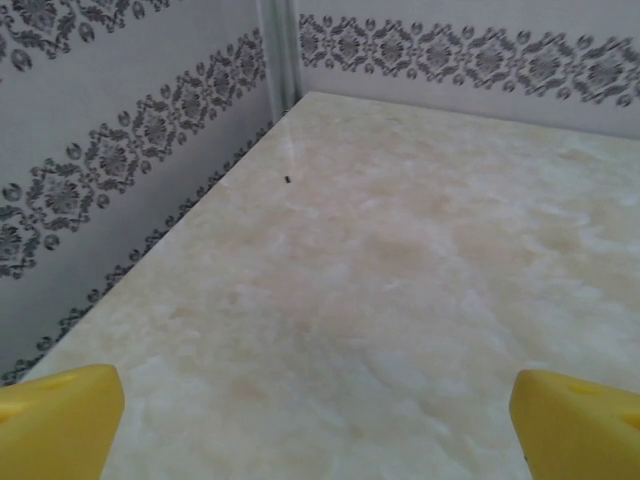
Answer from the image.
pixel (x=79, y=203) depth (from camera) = 34.4 cm
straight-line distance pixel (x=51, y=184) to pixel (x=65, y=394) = 30.7 cm
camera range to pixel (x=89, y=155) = 34.5 cm
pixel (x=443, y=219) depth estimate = 38.1 cm
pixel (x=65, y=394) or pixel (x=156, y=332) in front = pixel (x=65, y=394)
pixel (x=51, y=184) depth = 32.0 cm
